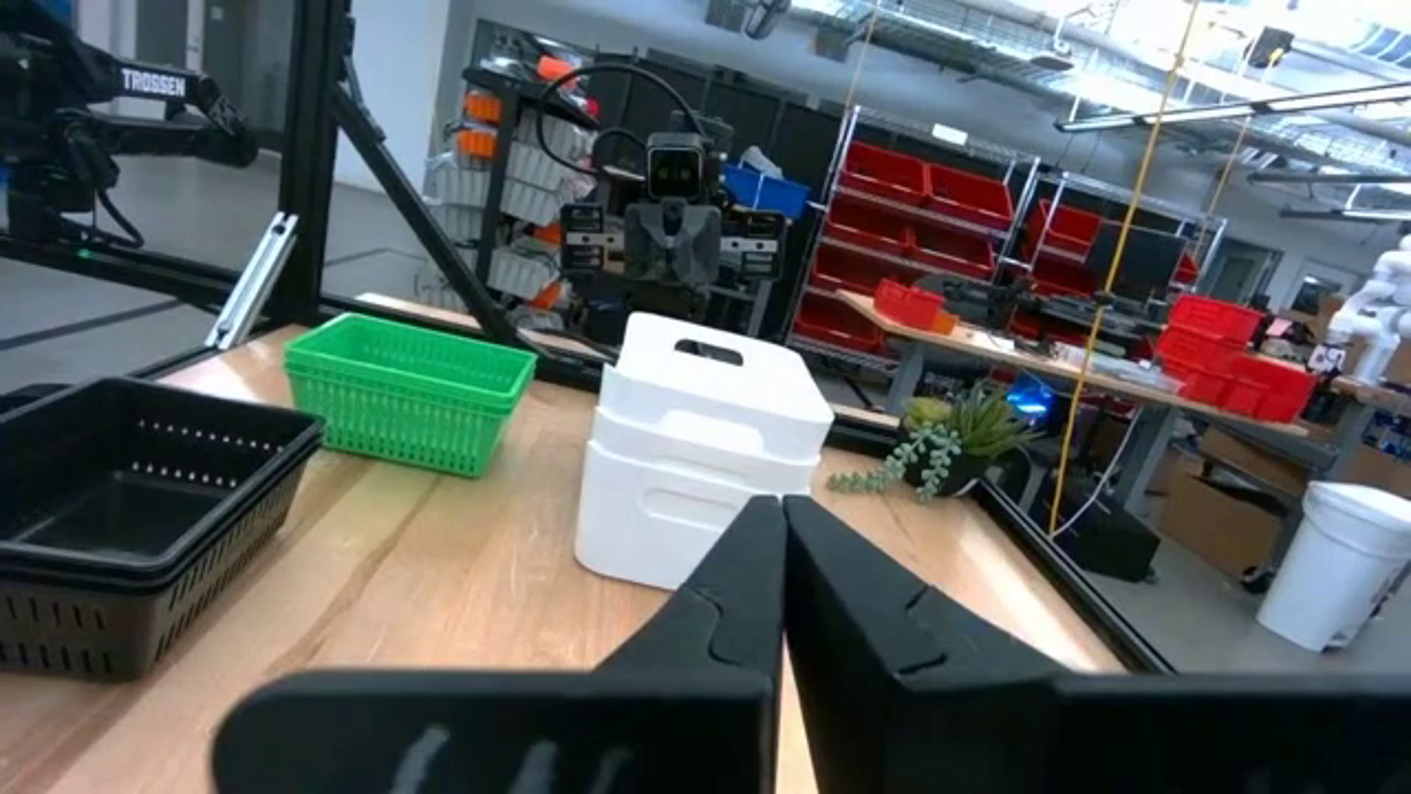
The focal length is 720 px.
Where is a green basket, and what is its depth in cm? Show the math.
Location: (413, 389)
Endpoints: (287, 369), (507, 416)
Apparent span = sqrt((507 - 287)**2 + (416 - 369)**2) = 225 px
Real span ~ 14.1 cm
Distance = focal length * real span / apparent span = 720 * 14.1 / 225 = 45.1 cm
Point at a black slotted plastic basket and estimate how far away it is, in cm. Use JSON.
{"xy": [148, 470], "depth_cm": 37.3}
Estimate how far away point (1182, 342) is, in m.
2.497
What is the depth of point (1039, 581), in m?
0.575
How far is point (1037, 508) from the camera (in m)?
3.078
